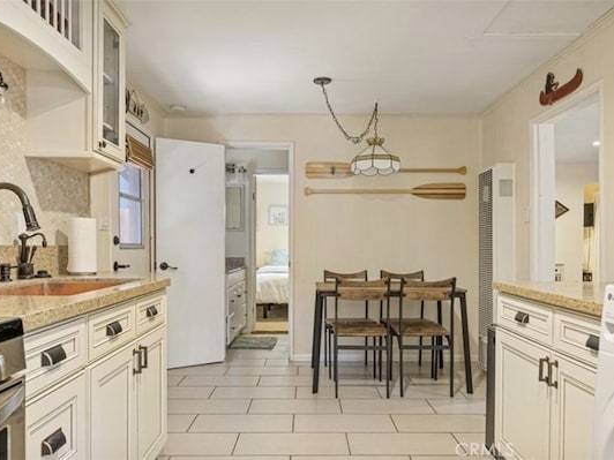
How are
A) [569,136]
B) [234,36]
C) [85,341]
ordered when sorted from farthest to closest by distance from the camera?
1. [569,136]
2. [234,36]
3. [85,341]

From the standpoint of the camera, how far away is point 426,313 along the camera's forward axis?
440 cm

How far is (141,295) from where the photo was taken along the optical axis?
80.6 inches

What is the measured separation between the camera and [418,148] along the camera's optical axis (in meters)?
4.46

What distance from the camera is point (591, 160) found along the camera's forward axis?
261 inches

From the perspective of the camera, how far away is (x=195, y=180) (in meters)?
4.20

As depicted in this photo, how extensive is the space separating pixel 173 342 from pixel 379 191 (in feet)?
7.75

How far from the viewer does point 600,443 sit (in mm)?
1235

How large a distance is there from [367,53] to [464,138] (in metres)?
1.91

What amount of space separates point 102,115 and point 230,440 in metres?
1.88

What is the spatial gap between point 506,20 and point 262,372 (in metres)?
3.15

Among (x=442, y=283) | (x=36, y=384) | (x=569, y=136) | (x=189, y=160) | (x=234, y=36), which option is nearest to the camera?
(x=36, y=384)

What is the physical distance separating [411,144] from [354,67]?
1.46 meters

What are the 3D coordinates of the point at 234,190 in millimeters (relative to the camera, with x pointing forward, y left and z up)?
(5972, 930, 508)

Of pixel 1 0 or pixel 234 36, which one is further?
pixel 234 36

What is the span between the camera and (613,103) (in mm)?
2418

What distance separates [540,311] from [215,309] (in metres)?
3.03

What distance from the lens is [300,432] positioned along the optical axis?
271 centimetres

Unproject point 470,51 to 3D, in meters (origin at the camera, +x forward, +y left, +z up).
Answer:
(2.91, -1.04, 1.14)

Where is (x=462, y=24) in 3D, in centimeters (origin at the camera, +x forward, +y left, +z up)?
(254, -86, 114)

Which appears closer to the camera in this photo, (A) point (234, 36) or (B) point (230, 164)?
(A) point (234, 36)

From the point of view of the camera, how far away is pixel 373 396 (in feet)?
11.1

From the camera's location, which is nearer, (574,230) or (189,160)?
(189,160)
